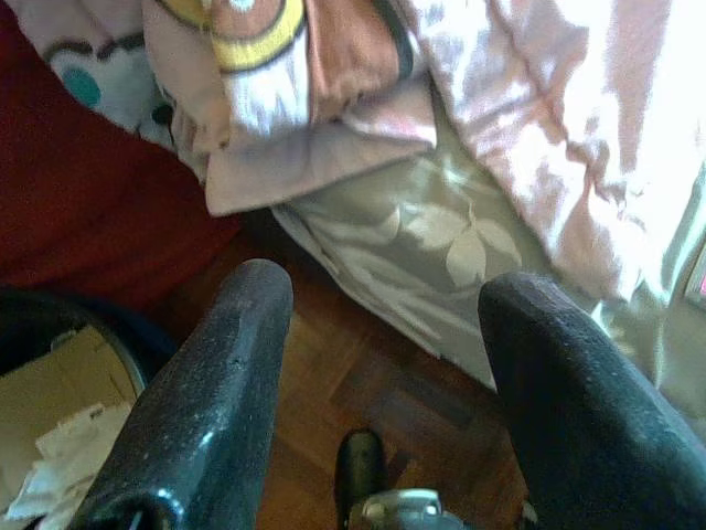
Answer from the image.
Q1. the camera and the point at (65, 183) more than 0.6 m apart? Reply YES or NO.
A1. NO

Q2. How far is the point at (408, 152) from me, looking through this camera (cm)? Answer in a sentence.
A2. In camera coordinates, the point at (408, 152) has a depth of 30 cm.

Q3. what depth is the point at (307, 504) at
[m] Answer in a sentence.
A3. Measured from the camera, the point at (307, 504) is 0.64 m away.

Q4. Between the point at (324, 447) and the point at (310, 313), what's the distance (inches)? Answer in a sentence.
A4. From the point at (324, 447) to the point at (310, 313) it is 8 in.

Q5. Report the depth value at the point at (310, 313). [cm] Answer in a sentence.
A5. Looking through the camera, the point at (310, 313) is about 71 cm away.

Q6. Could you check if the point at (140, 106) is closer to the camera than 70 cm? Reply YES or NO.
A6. YES

